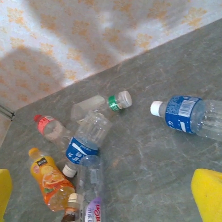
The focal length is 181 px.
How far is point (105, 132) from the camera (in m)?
0.415
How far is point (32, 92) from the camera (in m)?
0.776
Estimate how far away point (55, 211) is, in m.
0.377
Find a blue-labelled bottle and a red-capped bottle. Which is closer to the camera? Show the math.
Blue-labelled bottle: at (196, 115), depth ≈ 29.3 cm
Red-capped bottle: at (50, 126), depth ≈ 51.8 cm
Compare the depths: 29.3 < 51.8
Closer to the camera: blue-labelled bottle
